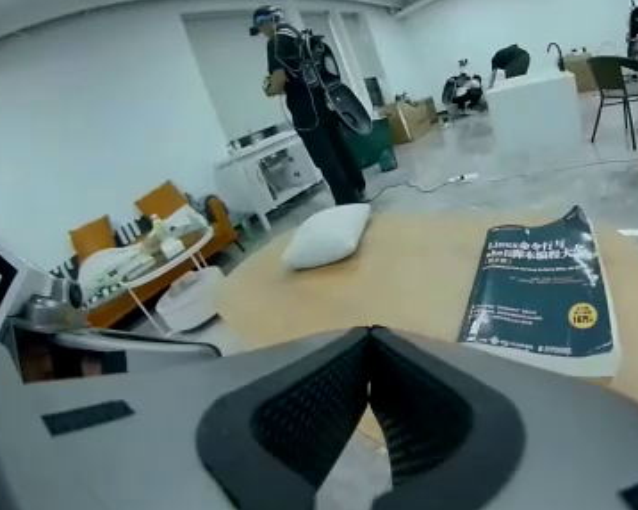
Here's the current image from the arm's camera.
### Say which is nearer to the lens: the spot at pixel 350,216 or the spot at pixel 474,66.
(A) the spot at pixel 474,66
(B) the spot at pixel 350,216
B

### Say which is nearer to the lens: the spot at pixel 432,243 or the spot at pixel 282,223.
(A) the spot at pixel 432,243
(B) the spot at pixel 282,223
A

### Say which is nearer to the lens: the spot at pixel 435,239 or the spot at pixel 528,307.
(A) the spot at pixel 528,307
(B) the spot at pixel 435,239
A

